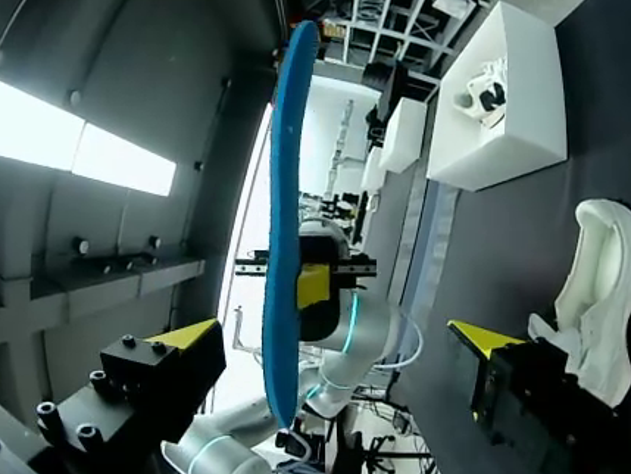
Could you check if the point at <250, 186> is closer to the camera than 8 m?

yep

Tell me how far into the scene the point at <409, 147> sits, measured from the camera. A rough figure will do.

1.4 m

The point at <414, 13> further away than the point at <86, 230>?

yep

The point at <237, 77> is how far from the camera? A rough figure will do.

4.7 m

